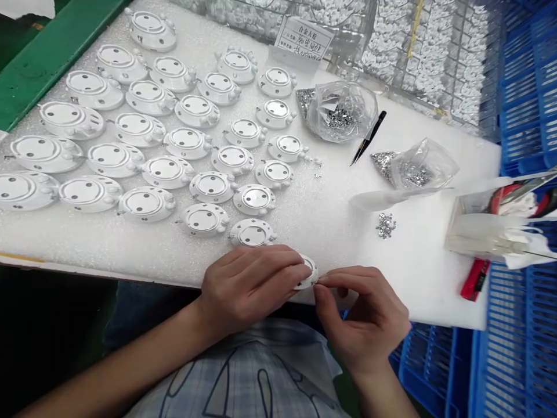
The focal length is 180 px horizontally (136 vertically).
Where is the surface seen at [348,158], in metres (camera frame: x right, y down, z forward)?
(0.091, -0.088, 0.240)

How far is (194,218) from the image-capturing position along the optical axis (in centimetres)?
16.9

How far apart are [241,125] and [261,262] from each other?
180 mm

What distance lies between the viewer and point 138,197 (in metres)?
0.162

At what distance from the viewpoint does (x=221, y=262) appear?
15.7 cm

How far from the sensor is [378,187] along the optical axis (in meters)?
0.243

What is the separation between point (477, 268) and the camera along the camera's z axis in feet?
0.817

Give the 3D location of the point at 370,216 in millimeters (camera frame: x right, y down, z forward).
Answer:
(115, 13, 231)

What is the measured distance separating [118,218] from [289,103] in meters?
0.255

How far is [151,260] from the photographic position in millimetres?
171

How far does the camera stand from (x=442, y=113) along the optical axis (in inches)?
11.41

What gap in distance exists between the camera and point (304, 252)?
0.204 m

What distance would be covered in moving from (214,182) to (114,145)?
0.312ft

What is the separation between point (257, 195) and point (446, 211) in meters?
0.277

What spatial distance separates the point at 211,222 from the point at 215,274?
0.059 m

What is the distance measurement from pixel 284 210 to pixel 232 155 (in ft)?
0.304

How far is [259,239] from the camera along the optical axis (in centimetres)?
17.9

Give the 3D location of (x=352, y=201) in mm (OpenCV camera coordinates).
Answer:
(92, -13, 227)
